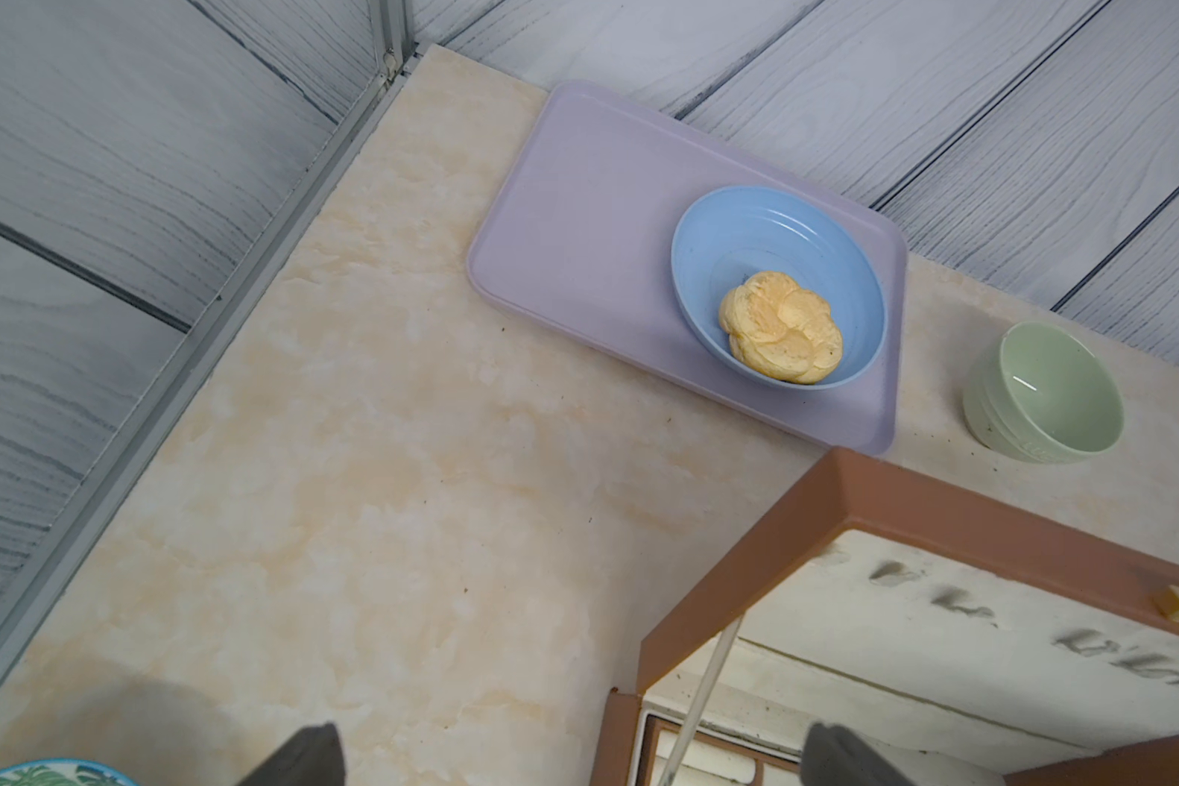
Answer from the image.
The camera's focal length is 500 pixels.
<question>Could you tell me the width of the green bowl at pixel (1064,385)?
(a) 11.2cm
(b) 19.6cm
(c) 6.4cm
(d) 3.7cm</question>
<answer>a</answer>
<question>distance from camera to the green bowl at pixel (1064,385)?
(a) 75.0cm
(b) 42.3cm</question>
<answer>b</answer>
